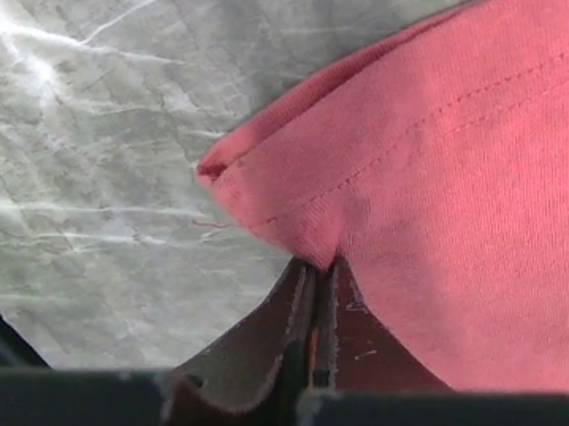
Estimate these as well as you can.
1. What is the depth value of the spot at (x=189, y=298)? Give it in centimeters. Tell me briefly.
Relative to the camera, the spot at (x=189, y=298) sits at a depth of 16.2 cm.
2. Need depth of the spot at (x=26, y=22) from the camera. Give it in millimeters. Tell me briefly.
The distance between the lens and the spot at (x=26, y=22) is 120 mm.
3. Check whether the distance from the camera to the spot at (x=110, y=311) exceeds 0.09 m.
yep
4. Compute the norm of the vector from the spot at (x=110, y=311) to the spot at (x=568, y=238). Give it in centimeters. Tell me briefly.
Measured point to point, the spot at (x=110, y=311) and the spot at (x=568, y=238) are 11.6 cm apart.
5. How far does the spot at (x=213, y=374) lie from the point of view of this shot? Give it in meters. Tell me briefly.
The z-distance from the camera to the spot at (x=213, y=374) is 0.079 m.
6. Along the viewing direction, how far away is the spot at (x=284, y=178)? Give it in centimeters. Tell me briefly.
The camera is separated from the spot at (x=284, y=178) by 13.5 cm.
